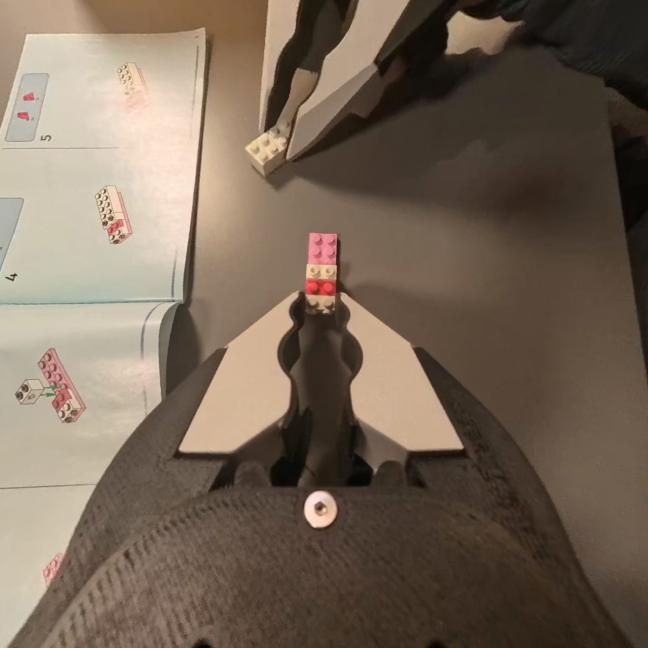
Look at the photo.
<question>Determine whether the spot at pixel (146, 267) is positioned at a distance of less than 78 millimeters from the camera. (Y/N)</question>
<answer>N</answer>
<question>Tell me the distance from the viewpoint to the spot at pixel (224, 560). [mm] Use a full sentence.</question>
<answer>The estimated depth of the spot at pixel (224, 560) from the camera is 44 millimeters.</answer>
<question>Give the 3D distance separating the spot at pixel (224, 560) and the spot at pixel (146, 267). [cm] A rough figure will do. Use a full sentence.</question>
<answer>From the spot at pixel (224, 560) to the spot at pixel (146, 267) it is 15 centimeters.</answer>
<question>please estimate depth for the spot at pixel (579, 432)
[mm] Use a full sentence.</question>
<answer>The distance between the lens and the spot at pixel (579, 432) is 141 millimeters.</answer>
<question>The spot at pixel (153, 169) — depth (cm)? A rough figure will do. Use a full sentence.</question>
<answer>The spot at pixel (153, 169) lies at roughly 17 centimeters from the camera.</answer>
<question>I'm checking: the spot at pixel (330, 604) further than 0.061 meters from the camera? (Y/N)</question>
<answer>N</answer>
